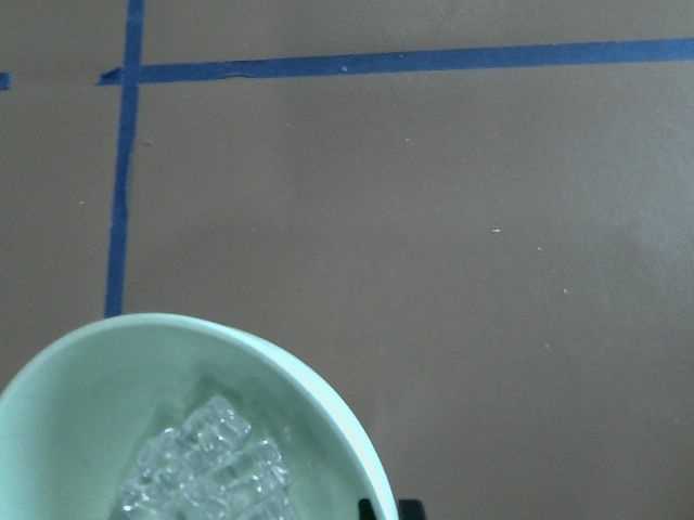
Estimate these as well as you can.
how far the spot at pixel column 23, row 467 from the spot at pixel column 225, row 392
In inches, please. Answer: 3.1 in
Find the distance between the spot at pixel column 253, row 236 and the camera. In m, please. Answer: 0.249 m
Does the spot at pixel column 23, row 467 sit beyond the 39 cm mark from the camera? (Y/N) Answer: N
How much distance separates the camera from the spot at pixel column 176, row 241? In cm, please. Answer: 25.4 cm
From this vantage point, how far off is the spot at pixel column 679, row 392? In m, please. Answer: 0.217 m
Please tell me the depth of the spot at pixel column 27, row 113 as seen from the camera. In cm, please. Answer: 27.3 cm
